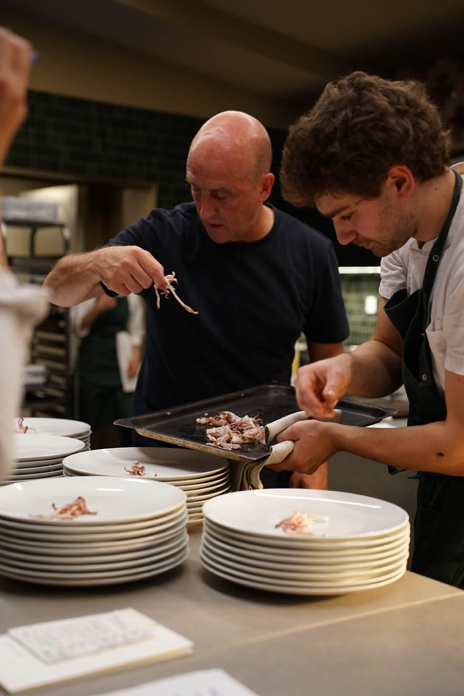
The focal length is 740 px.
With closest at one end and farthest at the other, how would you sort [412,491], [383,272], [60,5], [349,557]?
[349,557], [383,272], [412,491], [60,5]

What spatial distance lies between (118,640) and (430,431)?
82 centimetres

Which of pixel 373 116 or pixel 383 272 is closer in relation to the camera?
pixel 373 116

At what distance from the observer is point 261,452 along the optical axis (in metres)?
1.55

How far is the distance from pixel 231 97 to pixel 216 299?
16.7 ft

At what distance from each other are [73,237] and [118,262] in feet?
14.8

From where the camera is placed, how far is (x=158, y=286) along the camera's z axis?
185 centimetres

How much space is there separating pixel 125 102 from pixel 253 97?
1.42m

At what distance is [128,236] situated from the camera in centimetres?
241

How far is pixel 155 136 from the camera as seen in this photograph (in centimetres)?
643

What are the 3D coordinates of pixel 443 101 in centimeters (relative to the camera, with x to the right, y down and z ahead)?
(159, -186, 555)

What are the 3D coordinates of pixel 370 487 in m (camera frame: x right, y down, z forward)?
(0.54, 0.54, 2.85)

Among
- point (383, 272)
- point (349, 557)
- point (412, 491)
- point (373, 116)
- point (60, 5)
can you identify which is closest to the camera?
point (349, 557)

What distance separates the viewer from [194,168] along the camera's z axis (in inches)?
86.8

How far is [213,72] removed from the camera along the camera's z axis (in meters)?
6.64

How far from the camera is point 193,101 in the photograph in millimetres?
6688

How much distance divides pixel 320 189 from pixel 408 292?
38cm

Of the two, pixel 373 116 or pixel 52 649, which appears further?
pixel 373 116

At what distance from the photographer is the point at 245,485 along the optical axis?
1.61 meters

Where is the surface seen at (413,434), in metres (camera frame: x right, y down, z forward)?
(0.38, 0.18, 1.55)

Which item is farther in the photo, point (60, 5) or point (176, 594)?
point (60, 5)

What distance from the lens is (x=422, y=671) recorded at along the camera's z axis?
0.93m

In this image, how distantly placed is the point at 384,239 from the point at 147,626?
3.26 feet
